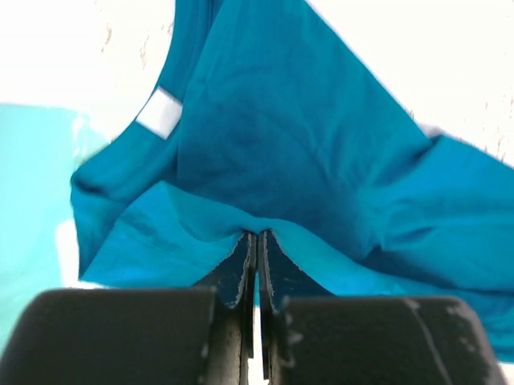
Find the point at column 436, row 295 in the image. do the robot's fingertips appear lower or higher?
higher
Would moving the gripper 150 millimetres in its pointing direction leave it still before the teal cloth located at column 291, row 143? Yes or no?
no
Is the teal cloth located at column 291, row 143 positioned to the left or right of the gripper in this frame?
right
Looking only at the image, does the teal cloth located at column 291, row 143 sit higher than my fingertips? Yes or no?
yes
